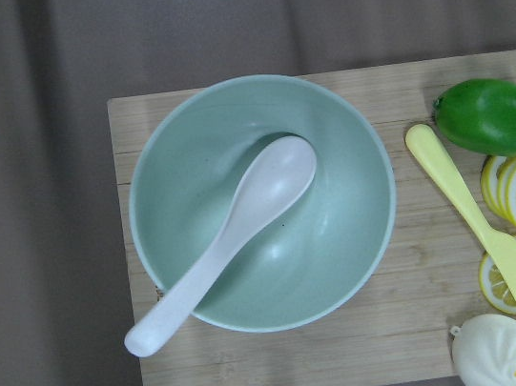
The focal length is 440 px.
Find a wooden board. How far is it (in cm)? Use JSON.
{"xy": [387, 337], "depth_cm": 33.2}
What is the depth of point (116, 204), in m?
0.339
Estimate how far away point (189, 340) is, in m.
0.330
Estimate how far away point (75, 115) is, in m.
0.339
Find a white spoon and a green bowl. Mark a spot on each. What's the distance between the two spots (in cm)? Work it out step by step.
White spoon: at (278, 175), depth ~ 26.0 cm
Green bowl: at (315, 256), depth ~ 26.5 cm
Difference across the image ~ 5.4 cm
Depth difference = 26.5 - 26.0 = 0.5 cm
Distance = sqrt(difference across the image**2 + depth difference**2) = sqrt(5.4**2 + 0.5**2) = 5.4 cm
